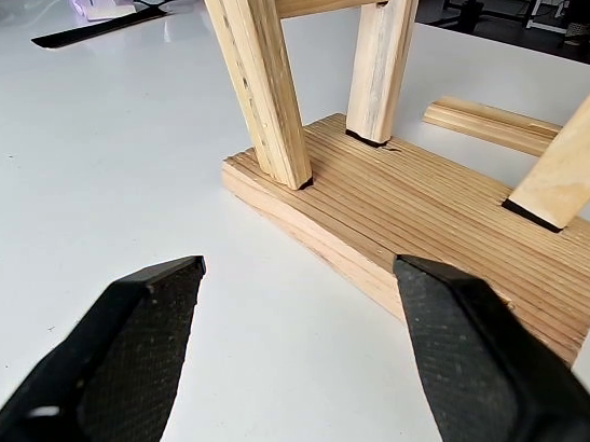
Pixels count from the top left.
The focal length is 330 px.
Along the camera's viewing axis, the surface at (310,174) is 0.228 m out.
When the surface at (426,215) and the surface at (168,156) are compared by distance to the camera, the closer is the surface at (426,215).
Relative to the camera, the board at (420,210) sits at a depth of 0.215 m.
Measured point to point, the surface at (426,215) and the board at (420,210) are 0.005 m apart.
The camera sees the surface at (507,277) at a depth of 0.177 m.
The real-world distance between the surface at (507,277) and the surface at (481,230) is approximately 0.037 m.
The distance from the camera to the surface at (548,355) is 0.054 m.
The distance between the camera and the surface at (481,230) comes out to 0.204 m.
